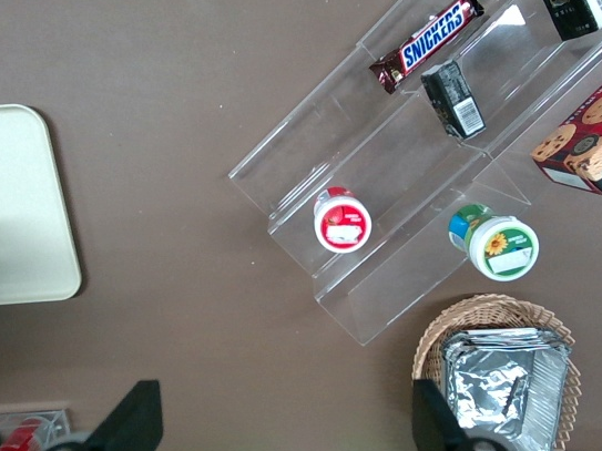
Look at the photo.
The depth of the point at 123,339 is 25.1 inches.
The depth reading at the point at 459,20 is 17.5 inches.
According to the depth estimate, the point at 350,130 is 22.1 inches from the camera.
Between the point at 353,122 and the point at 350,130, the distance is 0.4 inches.
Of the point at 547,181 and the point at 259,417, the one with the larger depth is the point at 259,417.
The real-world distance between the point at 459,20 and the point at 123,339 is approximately 23.2 inches.
